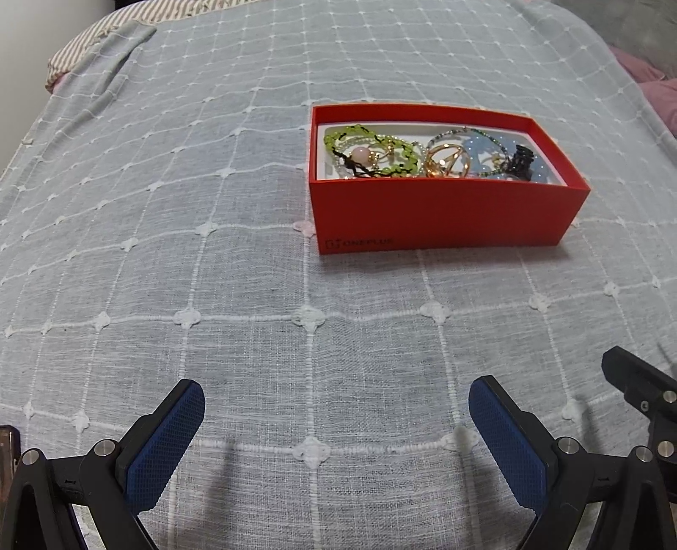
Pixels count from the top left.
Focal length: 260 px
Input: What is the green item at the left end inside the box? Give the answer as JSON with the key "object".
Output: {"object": "green beaded jewellery"}
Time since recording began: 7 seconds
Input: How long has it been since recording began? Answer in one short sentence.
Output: It has been 7 seconds since recording began.
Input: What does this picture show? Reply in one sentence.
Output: An open red box of jewellery and small accessories sits on a pale grey bedspread, with dark gripper jaws in the foreground.
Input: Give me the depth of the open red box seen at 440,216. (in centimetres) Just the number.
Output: 15.9
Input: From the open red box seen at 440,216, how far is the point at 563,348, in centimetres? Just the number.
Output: 10.6
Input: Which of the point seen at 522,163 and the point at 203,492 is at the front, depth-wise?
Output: point at 203,492
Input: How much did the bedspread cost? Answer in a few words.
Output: Can't tell from the photo.
